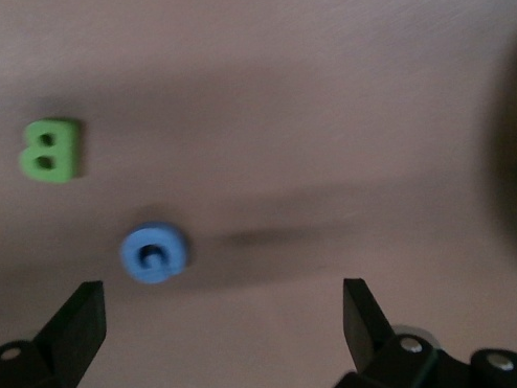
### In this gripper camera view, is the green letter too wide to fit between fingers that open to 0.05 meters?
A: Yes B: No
B: No

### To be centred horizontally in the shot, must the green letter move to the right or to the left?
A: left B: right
B: right

